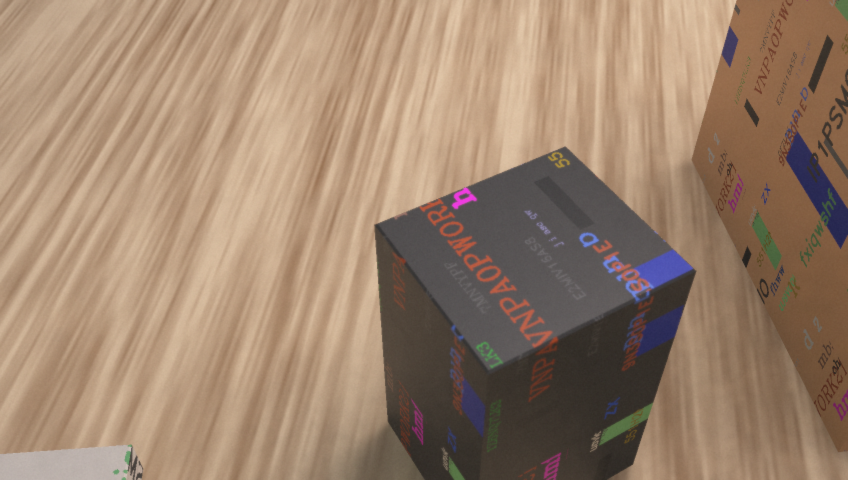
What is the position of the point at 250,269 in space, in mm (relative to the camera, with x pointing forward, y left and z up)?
(429, 83, -14)

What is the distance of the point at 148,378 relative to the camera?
386mm

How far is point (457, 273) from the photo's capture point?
0.269 meters

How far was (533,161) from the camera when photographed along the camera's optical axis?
303 millimetres

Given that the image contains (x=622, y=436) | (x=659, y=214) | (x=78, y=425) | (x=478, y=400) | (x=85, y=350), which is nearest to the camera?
(x=478, y=400)

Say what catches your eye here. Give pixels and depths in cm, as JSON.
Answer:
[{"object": "box", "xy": [526, 325], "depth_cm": 25.5}]

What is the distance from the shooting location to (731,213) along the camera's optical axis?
0.436m

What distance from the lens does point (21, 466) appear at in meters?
0.335

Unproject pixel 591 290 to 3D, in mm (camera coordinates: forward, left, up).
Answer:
(264, -50, -15)

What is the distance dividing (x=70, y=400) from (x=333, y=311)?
11.8 cm

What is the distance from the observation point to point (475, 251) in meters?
0.275

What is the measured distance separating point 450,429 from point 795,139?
0.192 metres

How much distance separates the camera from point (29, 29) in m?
0.570

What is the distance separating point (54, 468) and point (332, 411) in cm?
10.9

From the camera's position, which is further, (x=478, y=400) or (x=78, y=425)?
(x=78, y=425)

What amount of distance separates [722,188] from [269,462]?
25.4 centimetres

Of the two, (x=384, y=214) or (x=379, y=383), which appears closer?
(x=379, y=383)

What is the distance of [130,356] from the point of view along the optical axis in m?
0.394
